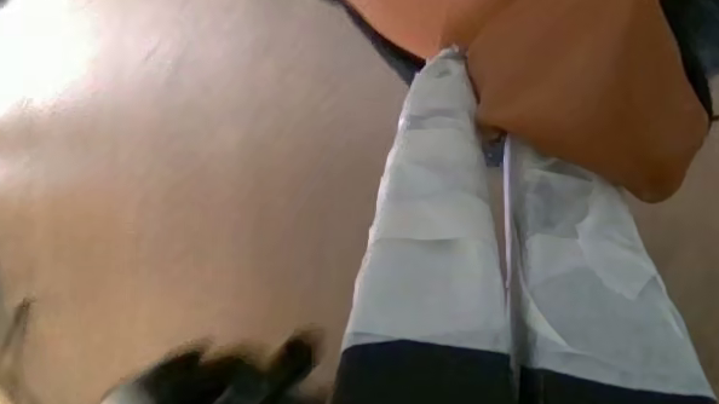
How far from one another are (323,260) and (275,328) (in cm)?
11.5

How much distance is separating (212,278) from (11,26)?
0.543 metres

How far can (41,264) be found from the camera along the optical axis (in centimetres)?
119.0

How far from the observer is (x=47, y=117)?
106.6 cm

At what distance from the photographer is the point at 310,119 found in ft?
2.151

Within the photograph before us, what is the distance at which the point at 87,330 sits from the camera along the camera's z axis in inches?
43.67

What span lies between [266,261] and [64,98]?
0.435 m

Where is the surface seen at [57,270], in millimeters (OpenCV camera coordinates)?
(-425, 94, 1153)

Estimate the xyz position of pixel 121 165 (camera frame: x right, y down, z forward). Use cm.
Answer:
(-27.3, -4.5, 92.6)

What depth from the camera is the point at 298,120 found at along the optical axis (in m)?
0.667

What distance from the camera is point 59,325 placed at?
46.68 inches

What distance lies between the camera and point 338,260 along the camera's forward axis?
666mm

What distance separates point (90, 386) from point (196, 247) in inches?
16.80

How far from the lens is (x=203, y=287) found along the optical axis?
0.840 m

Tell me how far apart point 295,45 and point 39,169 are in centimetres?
62.2

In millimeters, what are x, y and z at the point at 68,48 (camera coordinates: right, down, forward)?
(-358, -191, 976)

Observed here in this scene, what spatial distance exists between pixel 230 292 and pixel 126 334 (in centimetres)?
27.6

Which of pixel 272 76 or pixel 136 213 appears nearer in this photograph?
pixel 272 76

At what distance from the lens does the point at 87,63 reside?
0.946 m
